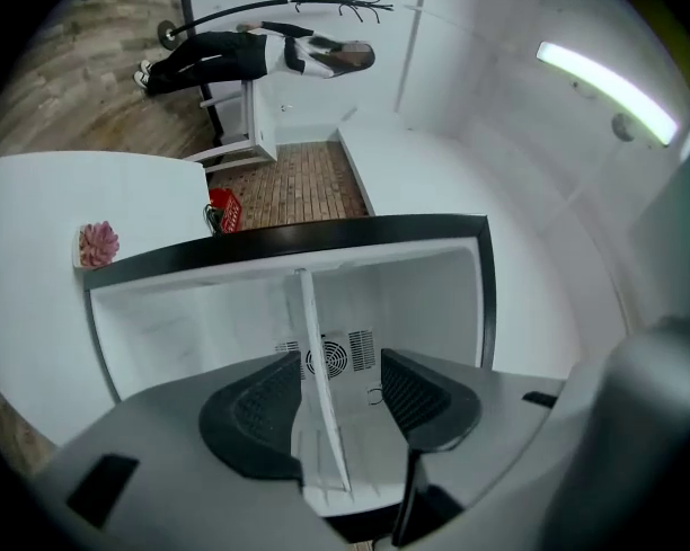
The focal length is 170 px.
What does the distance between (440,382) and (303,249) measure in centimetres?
9.9

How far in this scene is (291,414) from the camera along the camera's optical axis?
0.084 m

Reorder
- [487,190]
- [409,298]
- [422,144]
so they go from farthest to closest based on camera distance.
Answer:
[422,144] → [487,190] → [409,298]

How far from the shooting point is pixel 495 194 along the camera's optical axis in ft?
4.163

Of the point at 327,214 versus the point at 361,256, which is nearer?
the point at 361,256

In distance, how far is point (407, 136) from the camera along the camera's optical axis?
5.232 feet

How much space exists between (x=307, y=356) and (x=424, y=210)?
1.112 m

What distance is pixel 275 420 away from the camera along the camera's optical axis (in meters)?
0.069

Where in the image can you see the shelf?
[312, 325]

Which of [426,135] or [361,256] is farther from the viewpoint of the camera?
[426,135]

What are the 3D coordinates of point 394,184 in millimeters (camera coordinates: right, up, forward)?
(357, 664, 1120)

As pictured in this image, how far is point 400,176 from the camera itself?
1.178 metres

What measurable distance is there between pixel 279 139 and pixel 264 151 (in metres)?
0.709

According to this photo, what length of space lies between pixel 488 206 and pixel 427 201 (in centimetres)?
67.5

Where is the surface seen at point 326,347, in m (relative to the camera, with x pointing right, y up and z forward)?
(-0.035, -0.138, 0.309)

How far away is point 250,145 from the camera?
2.837 feet

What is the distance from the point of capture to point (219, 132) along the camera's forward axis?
1.249m

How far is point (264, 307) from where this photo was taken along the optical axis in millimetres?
300
